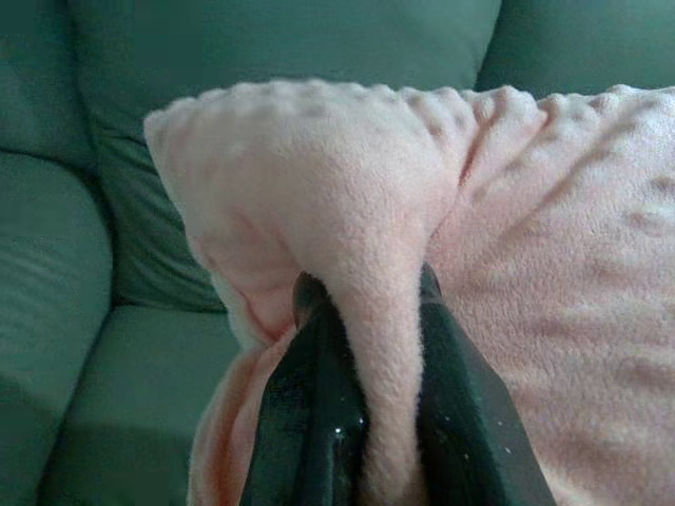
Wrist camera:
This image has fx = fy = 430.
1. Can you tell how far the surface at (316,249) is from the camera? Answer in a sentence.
The range from the camera to the surface at (316,249) is 7.1 cm.
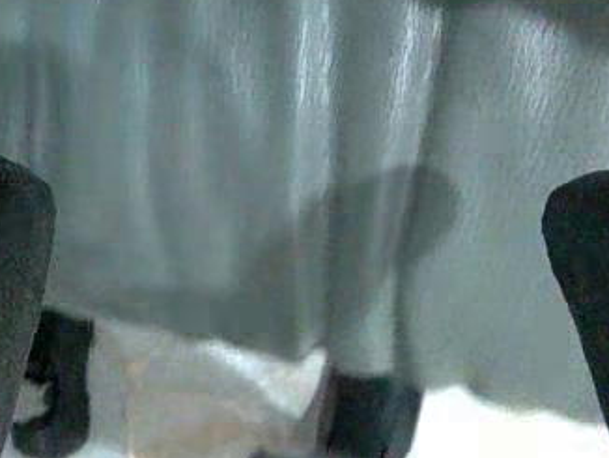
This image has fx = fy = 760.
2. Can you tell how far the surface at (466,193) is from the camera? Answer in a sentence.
The range from the camera to the surface at (466,193) is 14.3 cm.
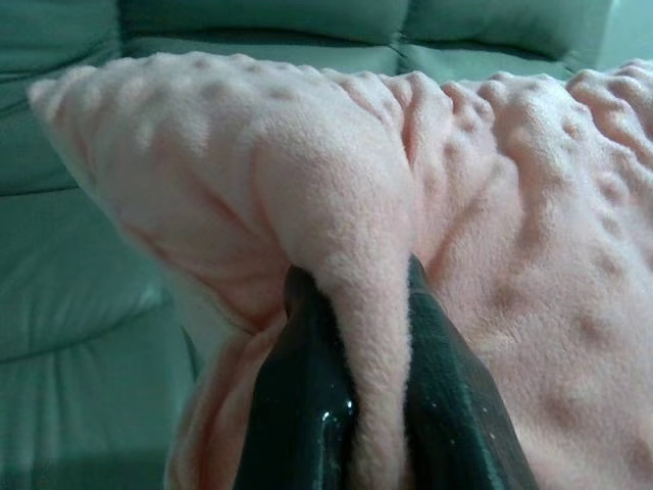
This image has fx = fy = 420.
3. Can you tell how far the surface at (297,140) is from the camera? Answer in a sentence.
The range from the camera to the surface at (297,140) is 8.1 cm.
